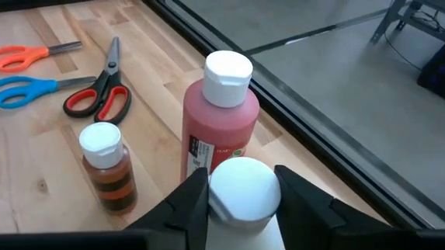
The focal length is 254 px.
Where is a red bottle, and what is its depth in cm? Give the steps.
Pixel: (220, 125)
Opposite edges: (183, 114), (257, 117)
Apparent span = √((257 − 183)² + (117 − 114)²) = 74 px
True span ≈ 4.7 cm
Depth = focal length × true span / apparent span = 254 × 4.7 / 74 = 16.1 cm
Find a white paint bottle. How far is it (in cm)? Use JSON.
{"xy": [243, 195], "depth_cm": 9.9}
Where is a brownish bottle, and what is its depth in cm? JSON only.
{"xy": [108, 166], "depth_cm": 18.3}
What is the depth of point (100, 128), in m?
0.18
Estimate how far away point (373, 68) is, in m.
2.23
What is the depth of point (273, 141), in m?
0.33
